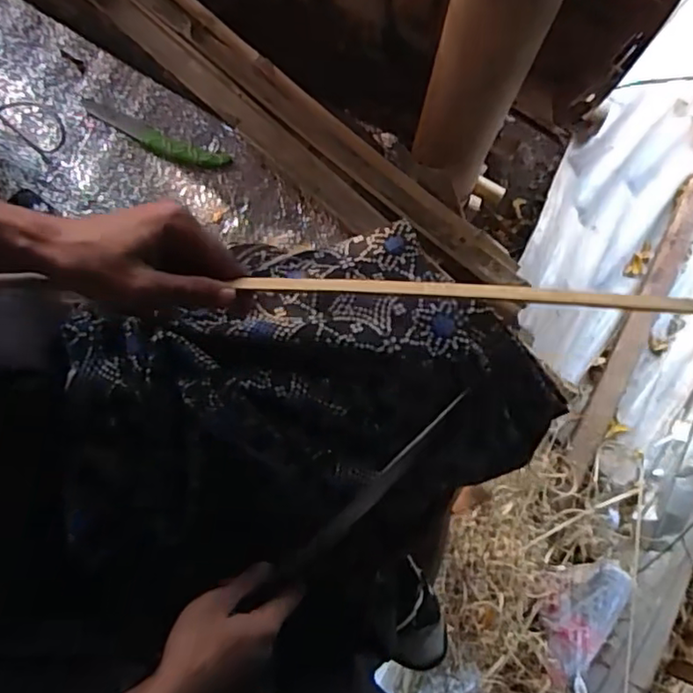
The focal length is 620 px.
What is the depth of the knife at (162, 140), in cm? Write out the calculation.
Opposite edges: (82, 105), (231, 165)
Actual size across the view ≈ 18.3 cm
Size in pixels = √((231 − 82)² + (165 − 105)²) = 161 px
Depth = focal length × actual size ÷ size in pixels = 620 × 18.3 ÷ 161 = 70.5 cm
